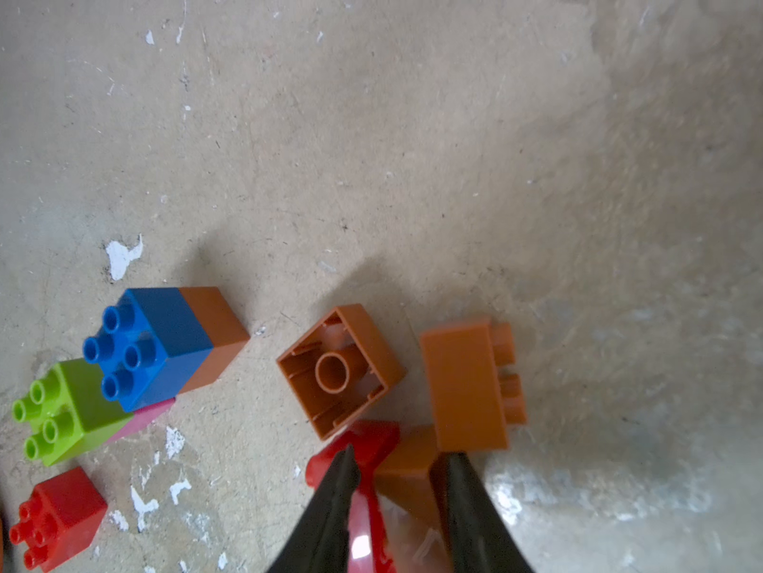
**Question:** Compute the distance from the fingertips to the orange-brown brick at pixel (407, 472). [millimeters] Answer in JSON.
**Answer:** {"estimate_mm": 4}

